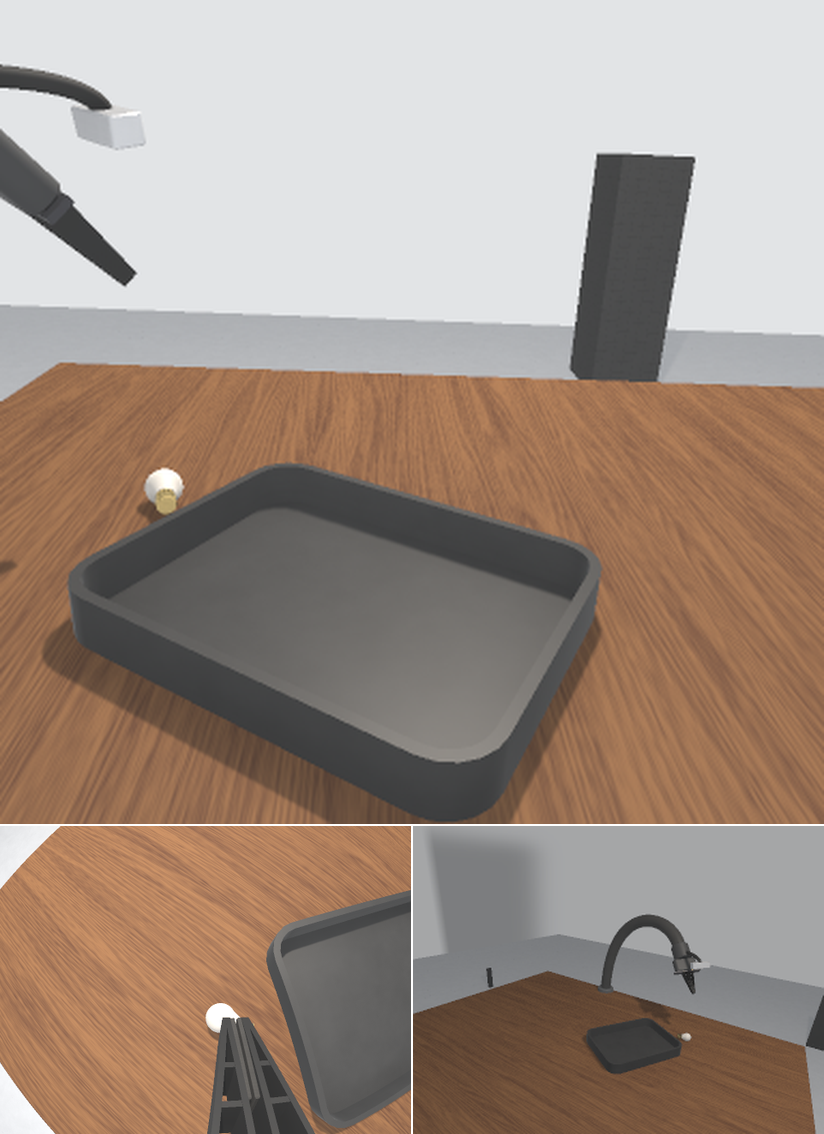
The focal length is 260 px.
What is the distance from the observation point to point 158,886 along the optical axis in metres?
0.33

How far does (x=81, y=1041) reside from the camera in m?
0.29

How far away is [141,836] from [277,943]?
26.0cm

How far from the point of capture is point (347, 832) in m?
0.35

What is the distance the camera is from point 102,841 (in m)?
0.35

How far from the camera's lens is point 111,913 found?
326 millimetres

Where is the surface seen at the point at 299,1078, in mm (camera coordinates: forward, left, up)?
(283, -112, -114)

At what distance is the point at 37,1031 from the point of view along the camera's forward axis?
0.30 metres

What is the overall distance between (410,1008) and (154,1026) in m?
0.35

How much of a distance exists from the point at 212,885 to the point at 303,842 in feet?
0.54

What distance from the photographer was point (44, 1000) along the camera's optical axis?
0.999 feet

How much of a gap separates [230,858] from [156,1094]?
12.63 inches

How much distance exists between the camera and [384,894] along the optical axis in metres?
0.33

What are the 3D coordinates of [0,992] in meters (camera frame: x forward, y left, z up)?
(0.308, 0.305, -0.019)

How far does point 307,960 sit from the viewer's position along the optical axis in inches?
12.05

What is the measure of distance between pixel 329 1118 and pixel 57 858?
0.52 metres

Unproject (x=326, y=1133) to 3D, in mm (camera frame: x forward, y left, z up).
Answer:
(267, -156, -189)
